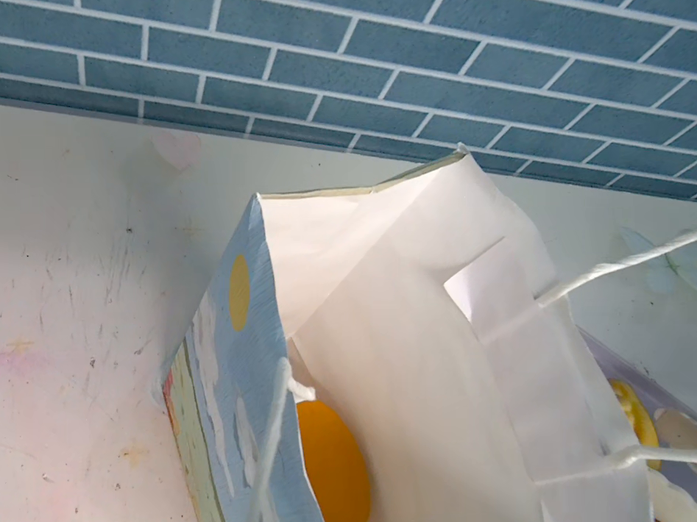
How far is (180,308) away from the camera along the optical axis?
454 mm

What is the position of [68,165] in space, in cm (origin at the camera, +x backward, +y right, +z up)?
(-47.8, -28.5, 9.7)

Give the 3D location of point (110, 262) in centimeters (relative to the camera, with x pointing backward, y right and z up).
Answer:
(-44.8, -22.7, 0.3)

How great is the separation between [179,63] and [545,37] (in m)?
0.343

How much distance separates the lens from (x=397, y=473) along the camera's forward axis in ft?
1.095

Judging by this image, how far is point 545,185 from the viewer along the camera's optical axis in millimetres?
718

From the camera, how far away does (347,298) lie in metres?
0.346

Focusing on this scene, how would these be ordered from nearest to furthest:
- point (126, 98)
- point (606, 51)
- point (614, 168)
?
point (126, 98) → point (606, 51) → point (614, 168)

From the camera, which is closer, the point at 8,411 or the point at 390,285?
the point at 390,285

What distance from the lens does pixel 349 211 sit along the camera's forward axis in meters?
0.244

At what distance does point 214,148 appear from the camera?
559 millimetres

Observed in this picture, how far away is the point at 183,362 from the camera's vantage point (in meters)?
0.324

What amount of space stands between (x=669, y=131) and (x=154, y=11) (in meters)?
0.570

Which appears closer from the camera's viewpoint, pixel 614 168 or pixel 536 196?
pixel 536 196

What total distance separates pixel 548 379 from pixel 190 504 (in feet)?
0.929

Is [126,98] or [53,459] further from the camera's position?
[126,98]

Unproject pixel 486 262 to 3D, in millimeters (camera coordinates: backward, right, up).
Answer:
(-262, 59, -4)

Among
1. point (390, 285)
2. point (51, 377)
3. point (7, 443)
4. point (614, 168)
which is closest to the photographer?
point (390, 285)

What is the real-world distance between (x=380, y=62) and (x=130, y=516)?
0.469 meters

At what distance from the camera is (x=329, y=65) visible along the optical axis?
0.555 metres

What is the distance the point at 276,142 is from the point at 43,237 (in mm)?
280

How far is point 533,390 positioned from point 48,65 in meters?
0.518

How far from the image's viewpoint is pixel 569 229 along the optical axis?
700mm
